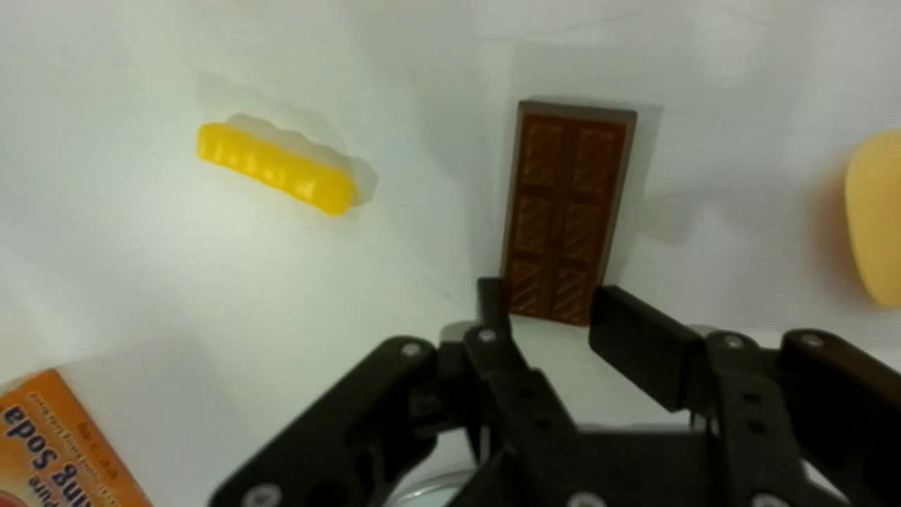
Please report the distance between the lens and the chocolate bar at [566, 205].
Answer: 14.8 centimeters
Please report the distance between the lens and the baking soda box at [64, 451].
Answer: 23.2 centimeters
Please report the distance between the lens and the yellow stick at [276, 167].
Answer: 16.9 centimeters
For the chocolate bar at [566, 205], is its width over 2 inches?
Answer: no
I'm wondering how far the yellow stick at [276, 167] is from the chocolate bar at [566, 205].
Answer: 9.4 centimeters
